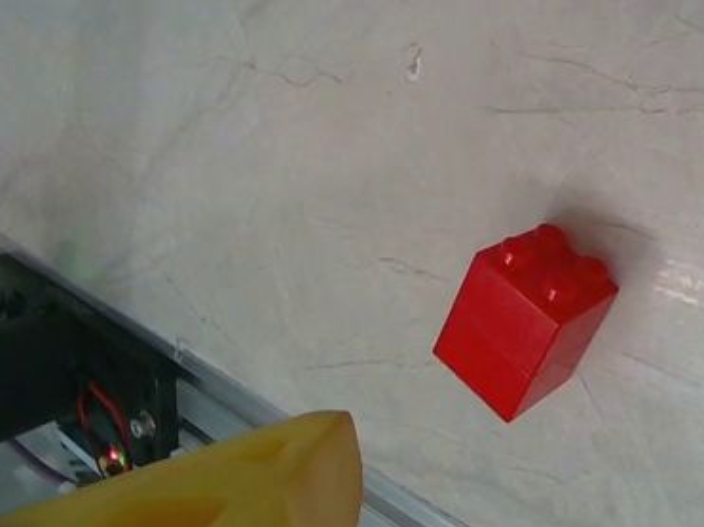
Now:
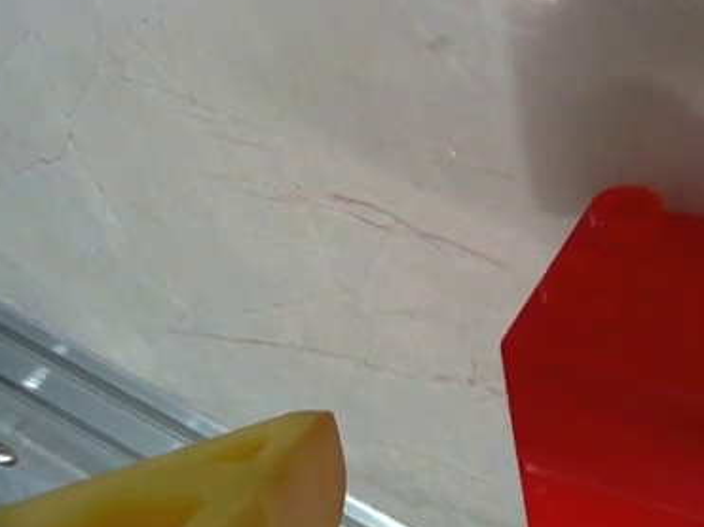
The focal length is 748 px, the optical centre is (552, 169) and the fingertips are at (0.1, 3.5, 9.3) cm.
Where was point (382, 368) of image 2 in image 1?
[402, 364]
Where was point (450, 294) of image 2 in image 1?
[429, 304]
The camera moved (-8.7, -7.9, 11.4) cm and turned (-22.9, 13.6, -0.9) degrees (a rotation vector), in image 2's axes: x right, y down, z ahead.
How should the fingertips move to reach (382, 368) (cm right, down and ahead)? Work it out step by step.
Same point in image 1: (402, 364)
Lens distortion: small
Corrected for the turn = (402, 364) rotated by (22.9, -13.6, 0.9) degrees = (207, 58)
Shift in y = 58 - 368 = -310 px
Pixels from centre = 58 - 169 = -111 px
Depth = (focal length · move down - pixels from centre · move ahead) / shift = (748 · (-7.9) - (-111) · 11.4) / (-310) = (-5909.2 - (-1265.4)) / (-310) = -4643.8 / (-310) = 15.0 cm
Right of the camera = (x - centre x) · depth / focal length = (382 - 552) · 15.0 / 748 = -3.4 cm
Down from the camera = (y - centre y) · depth / focal length = (368 - 169) · 15.0 / 748 = 4.0 cm
Offset = (right, down, depth) - fingertips = (-3.4, 4.0, 15.0) - (0.1, 3.5, 9.3) = (-3.5, 0.5, 5.7) cm
Would the fingertips close on that exact spot? no
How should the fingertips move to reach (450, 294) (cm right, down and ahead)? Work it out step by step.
Same point in image 1: (429, 304)
Lens distortion: small
Corrected for the turn = (429, 304) rotated by (22.9, -13.6, 0.9) degrees = (231, -5)
Shift in y = -5 - 294 = -299 px
Pixels from centre = -5 - 169 = -174 px
Depth = (focal length · move down - pixels from centre · move ahead) / shift = (748 · (-7.9) - (-174) · 11.4) / (-299) = (-5909.2 - (-1983.6)) / (-299) = -3925.6 / (-299) = 13.1 cm
Right of the camera = (x - centre x) · depth / focal length = (450 - 552) · 13.1 / 748 = -1.8 cm
Down from the camera = (y - centre y) · depth / focal length = (294 - 169) · 13.1 / 748 = 2.2 cm
Offset = (right, down, depth) - fingertips = (-1.8, 2.2, 13.1) - (0.1, 3.5, 9.3) = (-1.9, -1.3, 3.8) cm
Would the fingertips close on that exact spot? no
